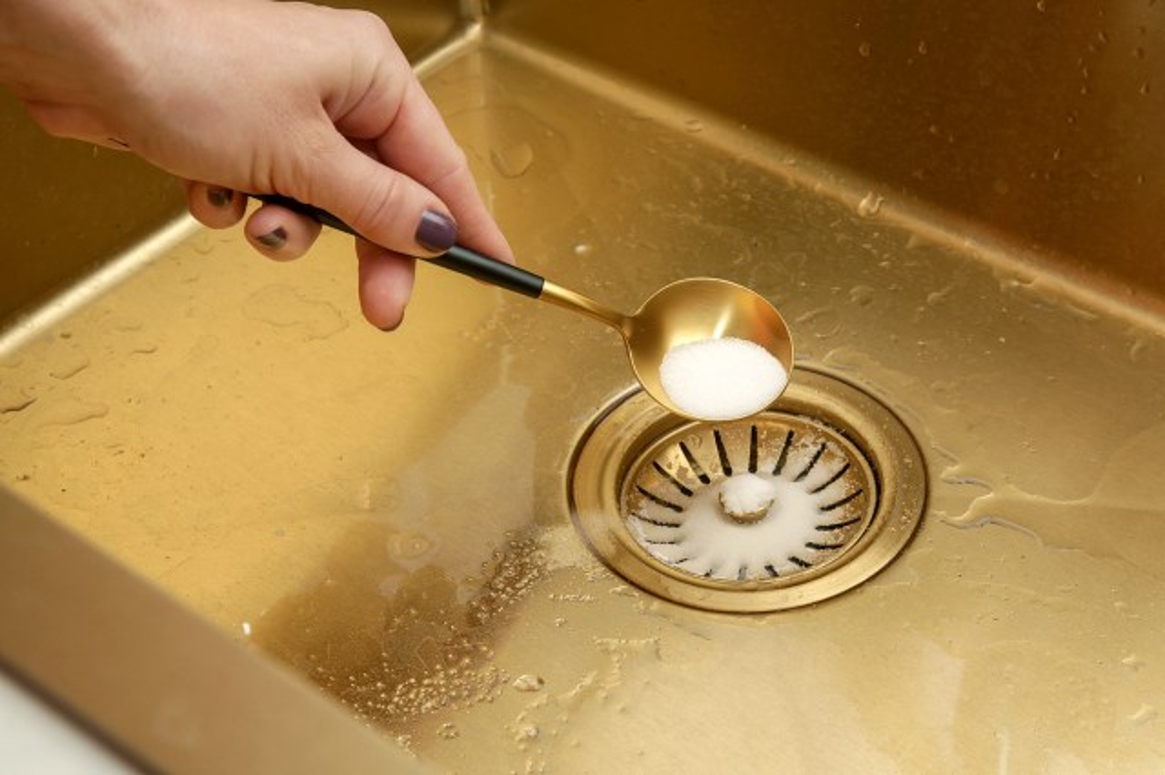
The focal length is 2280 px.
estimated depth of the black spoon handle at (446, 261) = 0.614 metres
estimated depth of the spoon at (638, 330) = 0.676 metres
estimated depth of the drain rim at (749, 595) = 0.638 metres
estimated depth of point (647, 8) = 0.776 metres
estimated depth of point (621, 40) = 0.791 metres
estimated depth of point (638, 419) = 0.692 metres
